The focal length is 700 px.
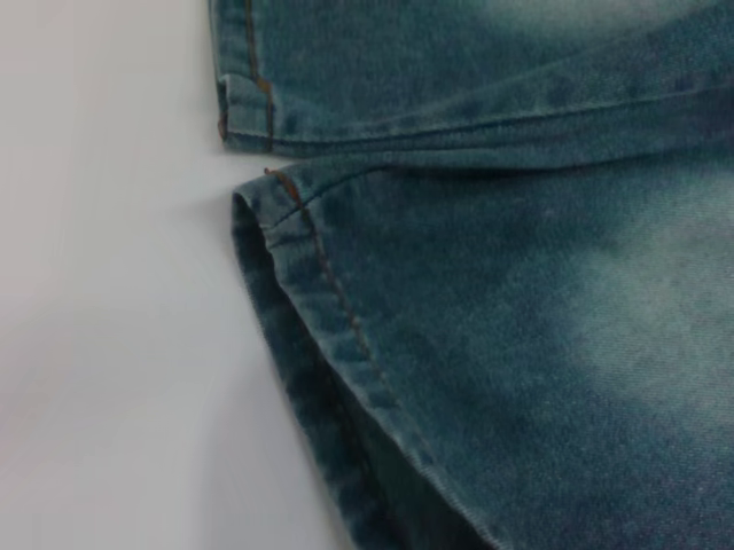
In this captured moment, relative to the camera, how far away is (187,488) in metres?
0.220

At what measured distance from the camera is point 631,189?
0.805ft

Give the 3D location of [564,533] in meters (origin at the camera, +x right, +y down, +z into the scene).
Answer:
(0.062, 0.078, 0.214)

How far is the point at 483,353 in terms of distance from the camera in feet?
0.753

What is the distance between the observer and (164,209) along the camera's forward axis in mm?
247

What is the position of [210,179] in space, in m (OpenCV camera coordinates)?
(-0.053, -0.035, 0.251)

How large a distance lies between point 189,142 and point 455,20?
112mm

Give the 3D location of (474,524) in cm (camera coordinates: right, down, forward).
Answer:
(3.5, 7.5, 21.5)

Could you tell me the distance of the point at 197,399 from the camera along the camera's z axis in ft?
0.748

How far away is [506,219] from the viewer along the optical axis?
0.790 feet

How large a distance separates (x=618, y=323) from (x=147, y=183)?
0.170 metres

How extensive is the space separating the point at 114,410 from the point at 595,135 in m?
0.187

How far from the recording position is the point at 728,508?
215 millimetres

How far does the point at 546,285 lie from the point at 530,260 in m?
0.010

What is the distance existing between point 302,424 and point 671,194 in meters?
0.150

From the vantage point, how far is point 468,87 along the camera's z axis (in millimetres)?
263

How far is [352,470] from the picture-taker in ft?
0.731

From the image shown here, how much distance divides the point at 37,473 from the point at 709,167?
0.248 metres
